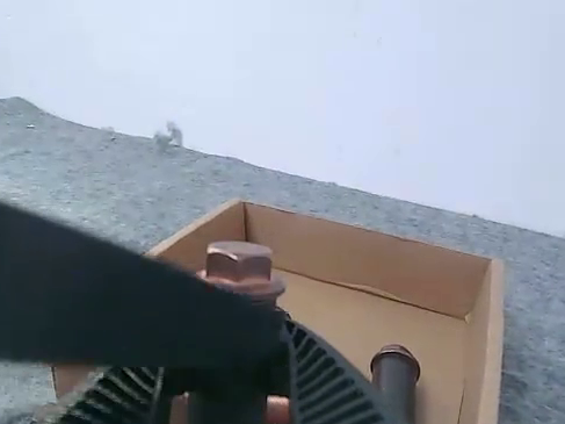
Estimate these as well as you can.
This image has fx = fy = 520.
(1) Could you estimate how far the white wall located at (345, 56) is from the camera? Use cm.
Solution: ~42.6 centimeters
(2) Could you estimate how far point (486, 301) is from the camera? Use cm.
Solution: ~23.4 centimeters
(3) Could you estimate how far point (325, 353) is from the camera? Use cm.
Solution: ~10.6 centimeters
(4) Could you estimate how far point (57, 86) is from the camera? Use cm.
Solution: ~58.8 centimeters
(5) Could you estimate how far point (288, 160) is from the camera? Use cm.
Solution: ~48.0 centimeters
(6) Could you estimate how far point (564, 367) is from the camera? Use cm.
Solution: ~25.1 centimeters
